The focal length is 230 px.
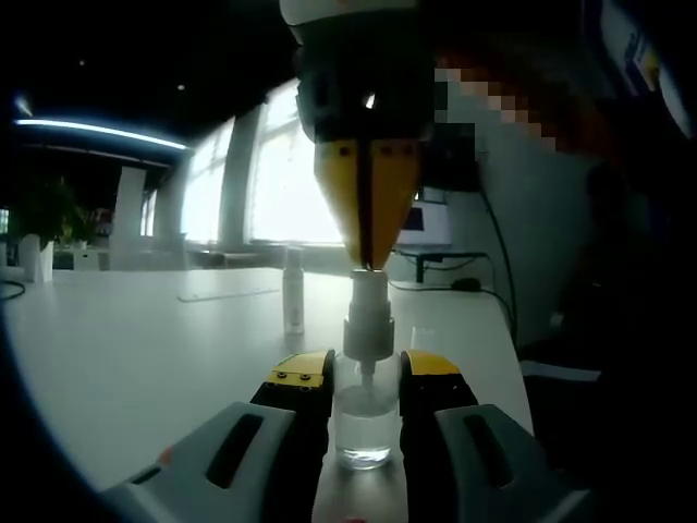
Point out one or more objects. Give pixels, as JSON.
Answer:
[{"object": "white table", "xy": [131, 361]}]

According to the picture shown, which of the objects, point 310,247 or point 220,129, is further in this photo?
point 220,129

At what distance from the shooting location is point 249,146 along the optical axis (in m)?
2.305

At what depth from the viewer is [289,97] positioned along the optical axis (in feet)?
6.712

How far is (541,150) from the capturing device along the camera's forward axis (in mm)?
856

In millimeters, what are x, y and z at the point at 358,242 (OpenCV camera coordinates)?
(2, -4, 94)

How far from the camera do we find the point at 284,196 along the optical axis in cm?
196.5

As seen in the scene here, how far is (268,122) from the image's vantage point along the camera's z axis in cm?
218.3

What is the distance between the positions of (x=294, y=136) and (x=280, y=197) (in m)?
0.603

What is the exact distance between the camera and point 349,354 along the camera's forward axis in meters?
0.092

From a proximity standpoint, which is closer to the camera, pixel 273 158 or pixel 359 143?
pixel 359 143

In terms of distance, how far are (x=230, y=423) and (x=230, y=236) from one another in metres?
2.710

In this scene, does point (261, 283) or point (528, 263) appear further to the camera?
point (528, 263)

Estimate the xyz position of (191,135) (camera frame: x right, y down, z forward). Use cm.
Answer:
(-281.8, -201.0, 290.5)

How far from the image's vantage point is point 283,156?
200.5cm

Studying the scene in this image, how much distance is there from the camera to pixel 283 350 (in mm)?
242

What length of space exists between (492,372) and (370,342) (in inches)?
6.95

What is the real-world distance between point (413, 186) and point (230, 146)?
3277mm
